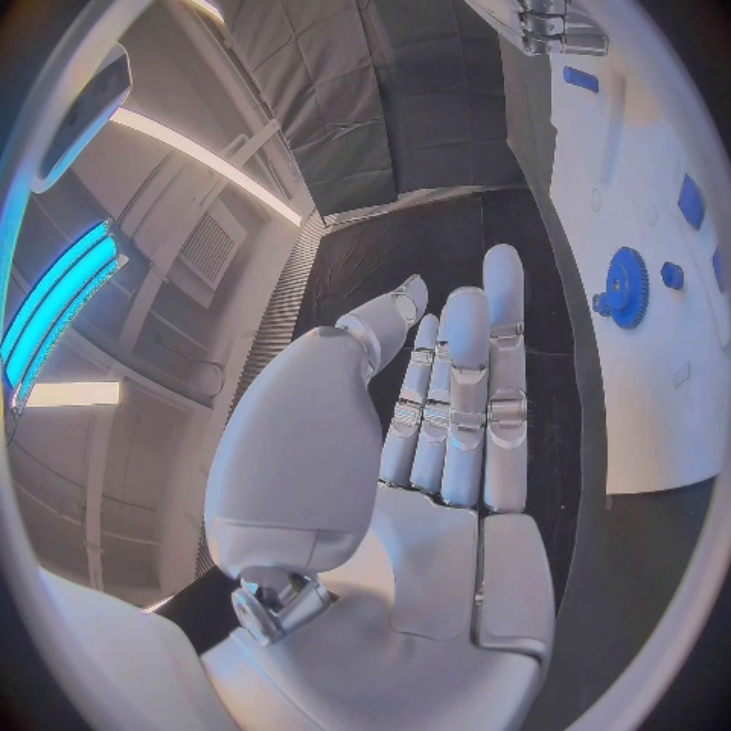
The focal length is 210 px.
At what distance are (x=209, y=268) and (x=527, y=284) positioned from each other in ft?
6.717

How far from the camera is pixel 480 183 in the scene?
0.955 m

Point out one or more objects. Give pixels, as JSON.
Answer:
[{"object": "gear", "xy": [628, 288]}]

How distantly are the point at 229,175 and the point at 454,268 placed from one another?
1565 millimetres

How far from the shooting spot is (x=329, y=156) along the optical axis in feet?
3.274

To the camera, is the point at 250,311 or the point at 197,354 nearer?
the point at 197,354

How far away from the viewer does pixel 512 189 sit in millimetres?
904

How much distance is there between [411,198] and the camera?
1181 millimetres

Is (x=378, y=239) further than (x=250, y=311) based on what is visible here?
No

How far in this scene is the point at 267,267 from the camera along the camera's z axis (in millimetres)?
1641

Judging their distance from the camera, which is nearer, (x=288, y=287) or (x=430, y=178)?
(x=430, y=178)

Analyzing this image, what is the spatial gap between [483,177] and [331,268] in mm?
1048

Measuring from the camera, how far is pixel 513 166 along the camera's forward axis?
0.798 meters

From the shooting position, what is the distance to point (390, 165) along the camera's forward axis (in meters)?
0.997

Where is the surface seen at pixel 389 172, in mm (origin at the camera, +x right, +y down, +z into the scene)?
(117, -939, 1037)

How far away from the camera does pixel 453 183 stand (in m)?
1.010

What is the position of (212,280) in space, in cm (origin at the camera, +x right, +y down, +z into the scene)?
(-122.4, -54.0, 128.4)

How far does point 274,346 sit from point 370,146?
43.89 inches
